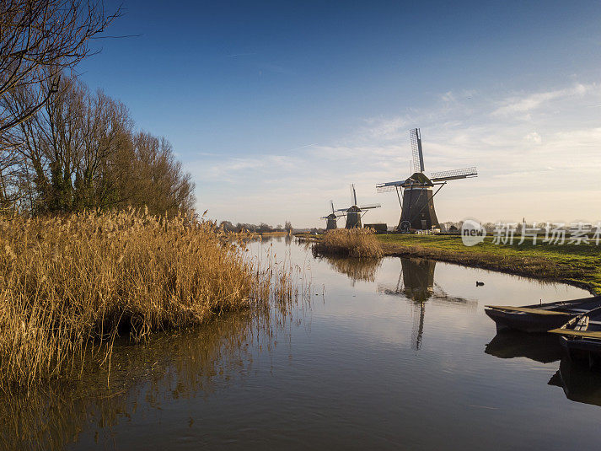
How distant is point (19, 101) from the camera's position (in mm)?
17155

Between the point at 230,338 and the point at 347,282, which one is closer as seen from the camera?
the point at 230,338

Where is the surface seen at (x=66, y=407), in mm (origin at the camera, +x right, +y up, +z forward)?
(-2925, -2281, 4657)

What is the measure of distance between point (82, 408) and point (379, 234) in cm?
4478

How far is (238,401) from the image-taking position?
487cm

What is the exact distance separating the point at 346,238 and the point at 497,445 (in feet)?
79.1

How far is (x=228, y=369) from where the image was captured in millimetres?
6018

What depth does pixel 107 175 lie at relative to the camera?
2073 cm

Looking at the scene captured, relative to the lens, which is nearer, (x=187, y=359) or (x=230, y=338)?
(x=187, y=359)

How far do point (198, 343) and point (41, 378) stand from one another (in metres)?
2.54

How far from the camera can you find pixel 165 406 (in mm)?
4734

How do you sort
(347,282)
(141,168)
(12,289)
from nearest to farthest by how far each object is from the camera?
(12,289)
(347,282)
(141,168)

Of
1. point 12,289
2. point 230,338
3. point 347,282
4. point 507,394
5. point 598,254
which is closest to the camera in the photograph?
point 507,394

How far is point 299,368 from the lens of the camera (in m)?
6.06

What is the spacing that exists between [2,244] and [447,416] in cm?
833

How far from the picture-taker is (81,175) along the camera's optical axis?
65.1 feet

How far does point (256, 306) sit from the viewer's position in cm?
1044

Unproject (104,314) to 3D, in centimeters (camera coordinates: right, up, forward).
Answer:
(-383, -175, 729)

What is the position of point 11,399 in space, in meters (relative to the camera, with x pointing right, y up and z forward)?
(-3.72, -2.24, 4.82)

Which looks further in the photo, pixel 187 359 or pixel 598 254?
pixel 598 254

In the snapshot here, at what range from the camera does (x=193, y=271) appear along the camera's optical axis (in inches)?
335

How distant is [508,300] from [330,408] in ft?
29.6

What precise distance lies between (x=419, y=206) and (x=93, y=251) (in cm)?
4190
